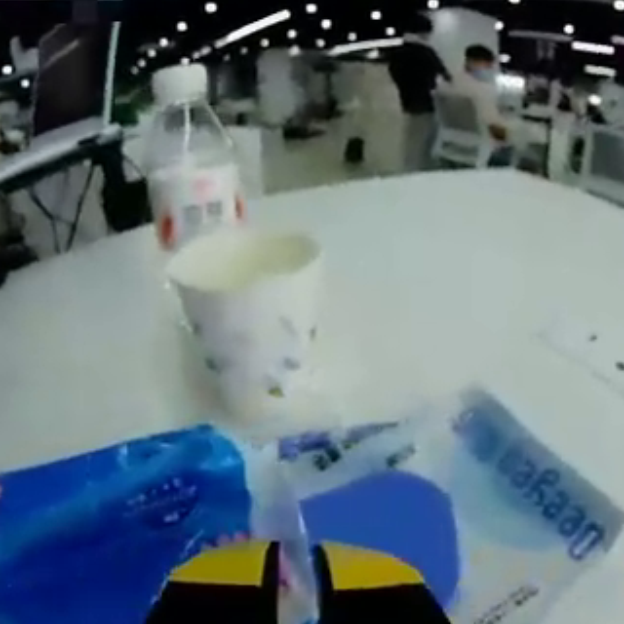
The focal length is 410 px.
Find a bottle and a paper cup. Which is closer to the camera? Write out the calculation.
Bottle: at (190, 160), depth ≈ 20.7 cm
Paper cup: at (250, 297), depth ≈ 15.7 cm
Compare the depths: 15.7 < 20.7
Closer to the camera: paper cup
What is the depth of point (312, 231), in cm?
43.2
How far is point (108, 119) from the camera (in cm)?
44.1
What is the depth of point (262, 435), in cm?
19.7
